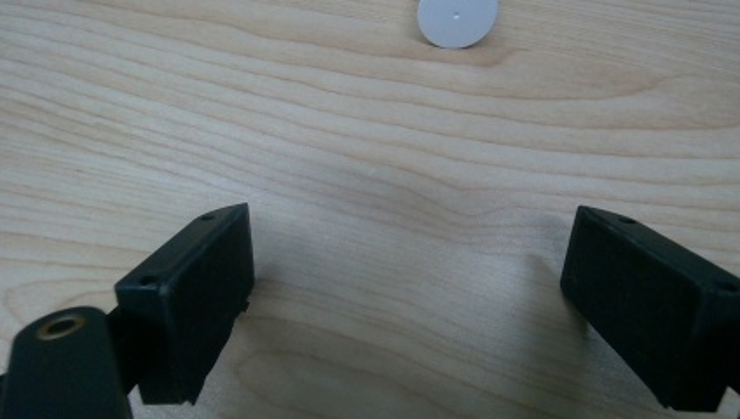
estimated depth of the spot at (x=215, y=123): 12.6 centimetres
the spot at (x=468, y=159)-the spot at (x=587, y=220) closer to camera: The spot at (x=587, y=220)
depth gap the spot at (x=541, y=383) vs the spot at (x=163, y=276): 3.6 centimetres
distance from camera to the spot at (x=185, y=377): 6.4 centimetres
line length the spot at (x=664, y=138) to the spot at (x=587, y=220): 6.9 centimetres
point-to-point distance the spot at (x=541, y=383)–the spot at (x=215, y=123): 12.4 centimetres
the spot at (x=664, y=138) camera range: 12.4 centimetres
